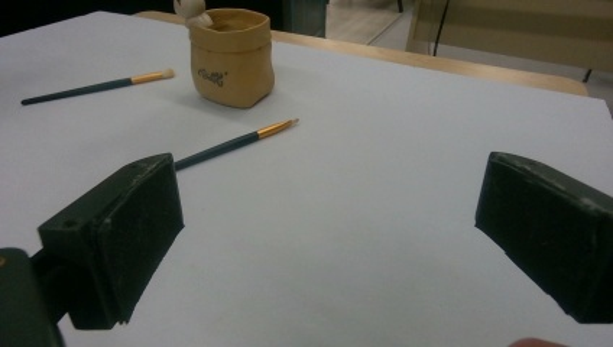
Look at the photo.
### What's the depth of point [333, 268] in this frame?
18.2cm

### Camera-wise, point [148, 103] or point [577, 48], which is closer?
Point [148, 103]

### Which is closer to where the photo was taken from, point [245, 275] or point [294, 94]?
Point [245, 275]

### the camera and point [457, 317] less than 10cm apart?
No

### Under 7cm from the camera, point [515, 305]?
No

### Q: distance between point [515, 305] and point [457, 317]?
3.2cm

